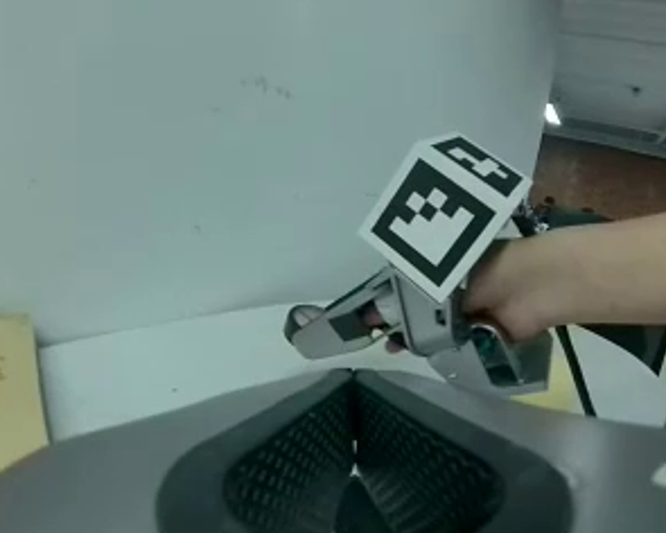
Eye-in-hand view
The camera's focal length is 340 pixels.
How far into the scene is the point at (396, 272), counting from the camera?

8.1 inches.

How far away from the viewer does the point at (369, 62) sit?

20.0 inches.

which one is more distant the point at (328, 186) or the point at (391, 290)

The point at (328, 186).

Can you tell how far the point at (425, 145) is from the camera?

7.0 inches.

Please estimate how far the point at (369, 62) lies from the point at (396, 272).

18.2 inches.

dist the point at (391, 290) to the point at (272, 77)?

13.3 inches.

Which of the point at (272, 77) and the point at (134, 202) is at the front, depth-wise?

The point at (134, 202).

